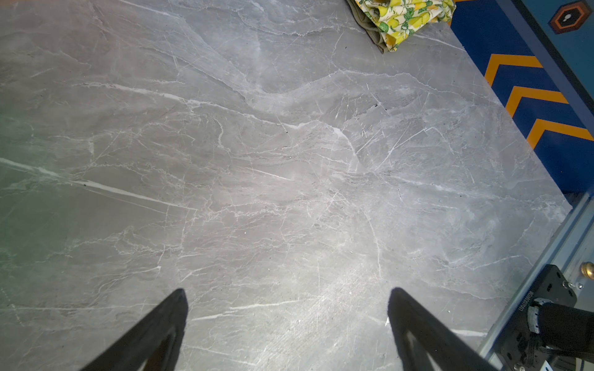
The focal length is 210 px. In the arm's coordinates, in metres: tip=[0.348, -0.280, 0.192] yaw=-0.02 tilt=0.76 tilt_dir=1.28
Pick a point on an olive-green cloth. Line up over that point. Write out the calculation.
Olive-green cloth: pixel (369, 28)
Going straight down, the gripper lands at: (256, 262)
Error right in the image ~ 0.183 m
Error up in the image ~ 0.366 m
Image right, in the arm's axes = (cos(yaw), sin(yaw)) = (cos(-0.02), sin(-0.02)) = (1.000, -0.020)
Image up, in the arm's axes = (-sin(yaw), cos(yaw)) = (0.020, 1.000)
Move = error right * image right + error up * image up = 0.183 * (1.000, -0.020) + 0.366 * (0.020, 1.000) = (0.190, 0.362) m
New position = tip + move = (0.348, -0.280) + (0.190, 0.362) = (0.538, 0.082) m
Length of the move = sqrt(0.190**2 + 0.362**2) = 0.409 m
Lined up before the move (within 0.02 m)? 0.409 >= 0.02, so no
